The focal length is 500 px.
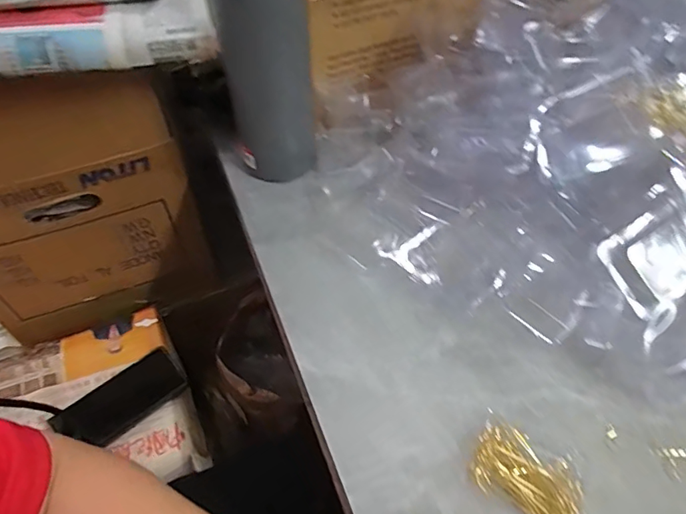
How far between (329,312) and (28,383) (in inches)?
20.09

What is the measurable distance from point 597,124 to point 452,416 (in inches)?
10.53

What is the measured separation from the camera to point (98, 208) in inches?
25.51

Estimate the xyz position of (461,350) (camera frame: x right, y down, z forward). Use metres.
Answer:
(0.098, 0.078, 0.411)

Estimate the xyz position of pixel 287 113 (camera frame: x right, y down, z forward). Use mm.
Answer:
(-57, -148, 510)

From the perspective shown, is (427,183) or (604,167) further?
(427,183)

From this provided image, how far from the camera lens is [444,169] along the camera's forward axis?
1.570 feet

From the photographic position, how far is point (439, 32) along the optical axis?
564 mm

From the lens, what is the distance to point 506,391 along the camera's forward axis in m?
0.389

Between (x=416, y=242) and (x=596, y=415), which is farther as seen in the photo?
(x=416, y=242)

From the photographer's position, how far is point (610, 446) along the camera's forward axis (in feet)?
1.176

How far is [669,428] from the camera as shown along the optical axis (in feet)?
1.195

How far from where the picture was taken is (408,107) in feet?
1.781

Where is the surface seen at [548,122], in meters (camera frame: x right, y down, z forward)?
(0.181, -0.119, 0.436)

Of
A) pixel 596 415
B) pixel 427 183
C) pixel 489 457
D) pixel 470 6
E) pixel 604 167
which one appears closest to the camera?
pixel 489 457

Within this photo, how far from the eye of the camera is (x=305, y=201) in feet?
1.734

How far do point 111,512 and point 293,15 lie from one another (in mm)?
398

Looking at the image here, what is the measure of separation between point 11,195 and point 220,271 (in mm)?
355

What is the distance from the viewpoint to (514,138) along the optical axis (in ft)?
1.518

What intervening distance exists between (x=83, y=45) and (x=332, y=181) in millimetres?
259

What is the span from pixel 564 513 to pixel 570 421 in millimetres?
73

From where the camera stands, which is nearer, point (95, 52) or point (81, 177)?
point (95, 52)

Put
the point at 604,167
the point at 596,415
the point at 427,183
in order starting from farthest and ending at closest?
the point at 427,183, the point at 604,167, the point at 596,415
